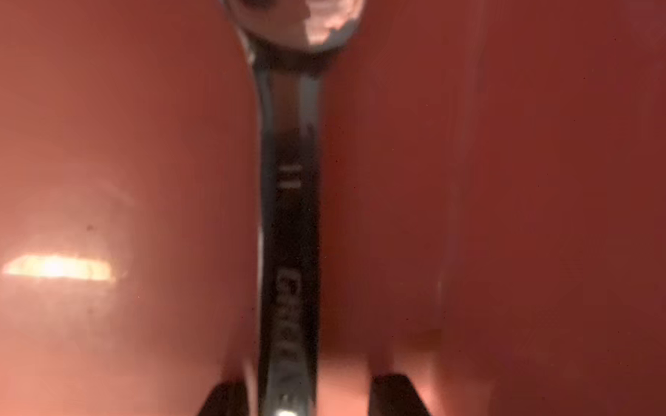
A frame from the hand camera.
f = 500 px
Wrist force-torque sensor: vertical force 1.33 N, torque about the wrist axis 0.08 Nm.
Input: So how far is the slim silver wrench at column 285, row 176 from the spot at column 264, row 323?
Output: 0.9 in
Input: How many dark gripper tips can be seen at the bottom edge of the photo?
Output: Two
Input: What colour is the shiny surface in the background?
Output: Red
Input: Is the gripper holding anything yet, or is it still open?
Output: Nothing yet, it looks open
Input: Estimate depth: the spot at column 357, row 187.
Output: 3.2 in
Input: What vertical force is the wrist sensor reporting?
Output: The wrist sensor reports a vertical force of 1.33 N.
